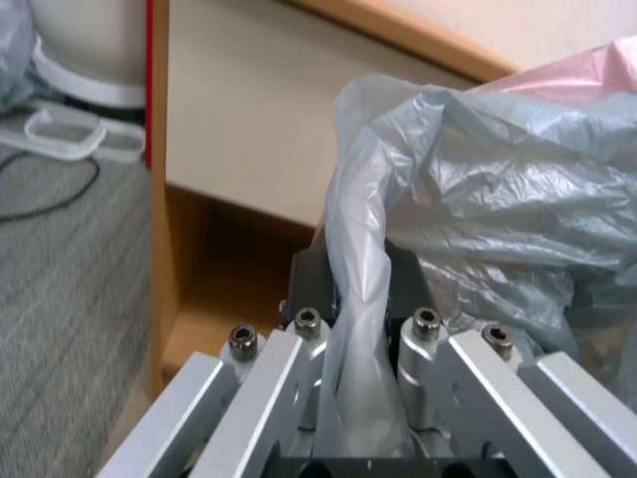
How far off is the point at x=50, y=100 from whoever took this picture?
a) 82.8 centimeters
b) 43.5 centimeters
a)

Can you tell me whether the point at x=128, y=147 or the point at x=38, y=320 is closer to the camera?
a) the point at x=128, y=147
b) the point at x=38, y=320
b)

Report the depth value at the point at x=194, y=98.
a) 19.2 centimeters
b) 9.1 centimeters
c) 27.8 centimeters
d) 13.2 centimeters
c)

